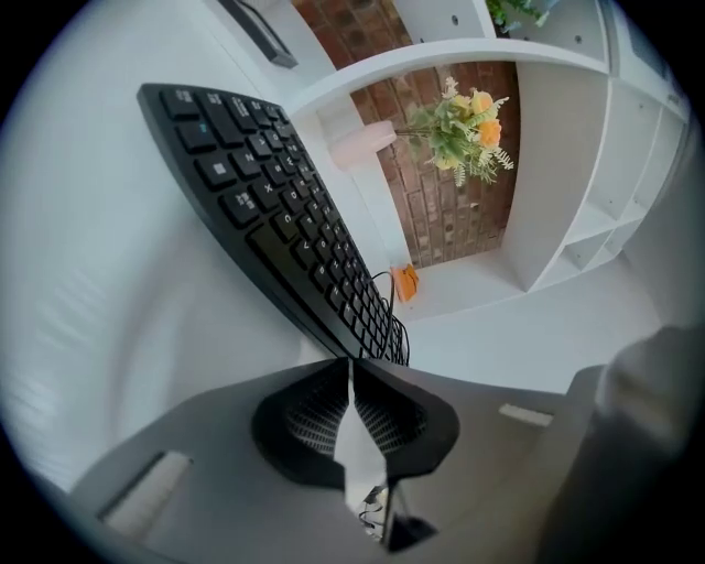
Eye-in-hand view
**Is pixel x=436, y=187 nearer the camera than pixel x=458, y=169, or is it the reverse?**
Pixel x=458, y=169.

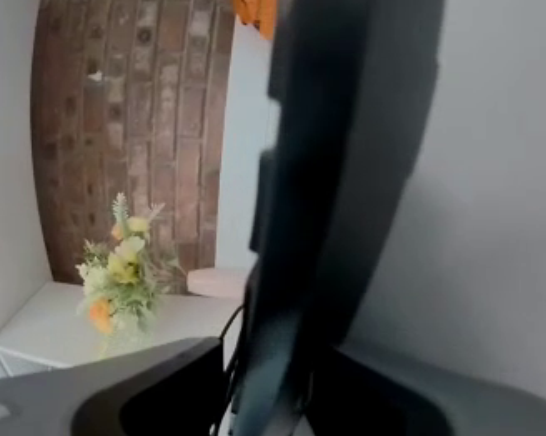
**Is pixel x=110, y=300 nearer the camera than pixel x=167, y=77, or is it the reverse?**
Pixel x=110, y=300.

